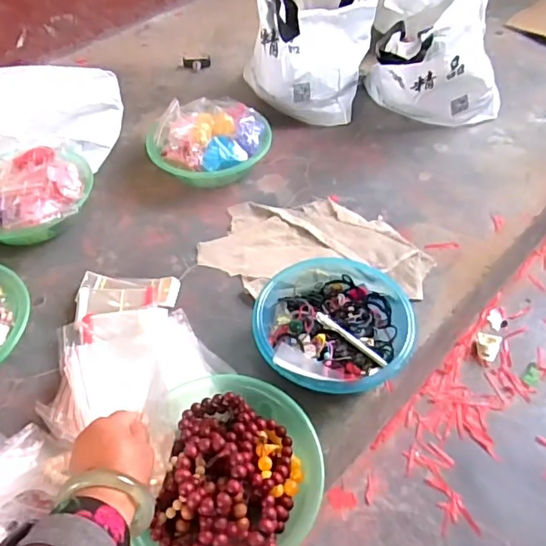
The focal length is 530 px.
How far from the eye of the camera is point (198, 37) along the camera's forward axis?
1.443 m

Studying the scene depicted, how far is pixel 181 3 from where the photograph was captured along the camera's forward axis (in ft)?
5.328

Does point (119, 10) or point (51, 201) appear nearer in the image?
point (51, 201)

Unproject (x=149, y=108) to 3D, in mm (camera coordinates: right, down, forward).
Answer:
(-283, -376, 1216)

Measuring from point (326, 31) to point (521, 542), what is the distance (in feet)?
3.411

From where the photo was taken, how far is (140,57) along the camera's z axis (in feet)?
4.546

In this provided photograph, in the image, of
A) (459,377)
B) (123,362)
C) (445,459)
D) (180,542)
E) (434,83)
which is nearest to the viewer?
(180,542)

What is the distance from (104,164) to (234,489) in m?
0.756

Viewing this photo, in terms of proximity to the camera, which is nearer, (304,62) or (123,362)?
(123,362)

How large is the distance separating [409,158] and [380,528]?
2.329 feet

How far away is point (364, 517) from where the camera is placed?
0.828 m

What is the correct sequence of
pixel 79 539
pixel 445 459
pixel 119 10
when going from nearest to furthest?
1. pixel 79 539
2. pixel 445 459
3. pixel 119 10

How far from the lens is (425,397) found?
37.53 inches

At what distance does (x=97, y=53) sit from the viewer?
139.4 centimetres

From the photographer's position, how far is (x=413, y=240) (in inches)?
38.85

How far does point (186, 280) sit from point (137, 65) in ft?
2.426

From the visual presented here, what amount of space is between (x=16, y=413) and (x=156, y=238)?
367 mm

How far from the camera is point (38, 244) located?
3.049 ft

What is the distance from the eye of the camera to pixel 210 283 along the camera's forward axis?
887mm

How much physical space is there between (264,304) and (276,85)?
0.569 metres

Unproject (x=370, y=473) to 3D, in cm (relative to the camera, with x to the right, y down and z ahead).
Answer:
(16.0, 32.9, 87.2)

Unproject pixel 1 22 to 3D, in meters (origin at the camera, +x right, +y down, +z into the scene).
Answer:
(-0.639, -0.589, 1.249)

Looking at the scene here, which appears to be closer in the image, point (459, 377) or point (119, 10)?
point (459, 377)
